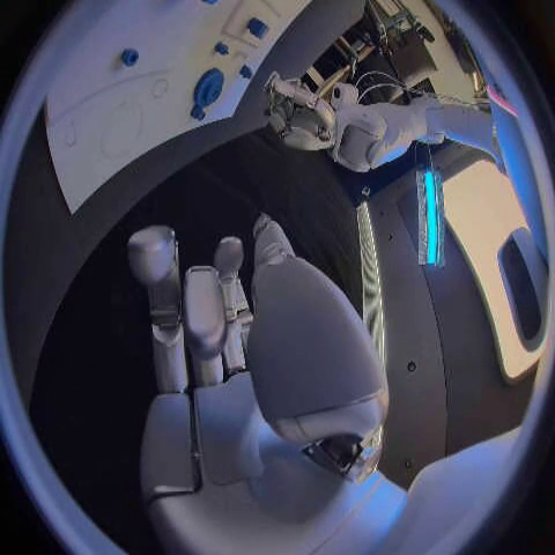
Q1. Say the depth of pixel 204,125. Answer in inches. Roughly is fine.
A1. 11 inches.

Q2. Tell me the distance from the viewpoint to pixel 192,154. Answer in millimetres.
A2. 319 millimetres.

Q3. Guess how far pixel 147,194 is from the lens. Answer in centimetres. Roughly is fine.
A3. 25 centimetres.

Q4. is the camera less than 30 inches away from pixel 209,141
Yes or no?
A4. Yes.

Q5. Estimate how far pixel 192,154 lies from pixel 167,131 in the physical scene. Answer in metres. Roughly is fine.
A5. 0.16 metres.

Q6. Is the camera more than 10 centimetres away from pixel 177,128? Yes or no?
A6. Yes.

